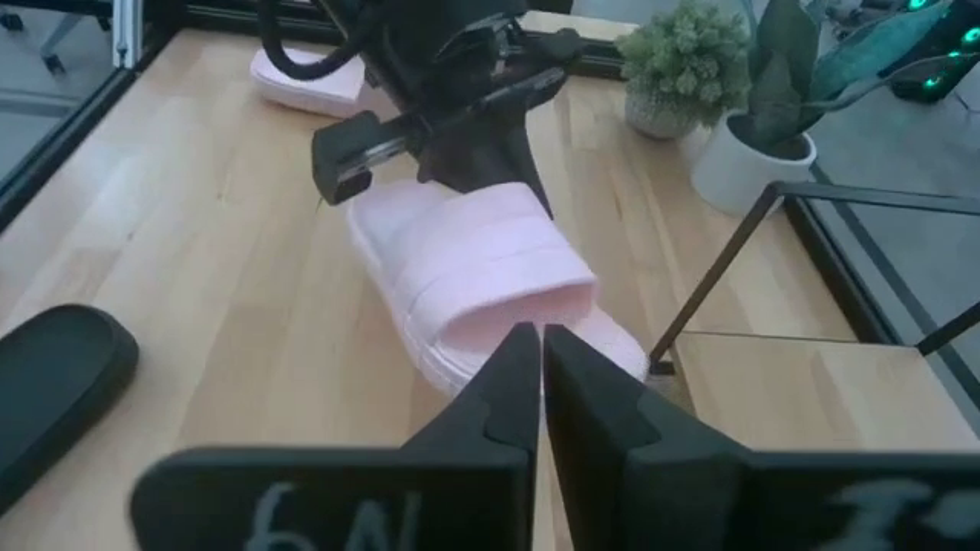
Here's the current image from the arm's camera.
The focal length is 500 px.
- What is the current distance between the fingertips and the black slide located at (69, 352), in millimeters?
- It measures 333 mm.
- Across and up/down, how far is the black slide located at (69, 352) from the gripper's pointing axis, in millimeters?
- It's 268 mm left and 97 mm down in the gripper's frame.
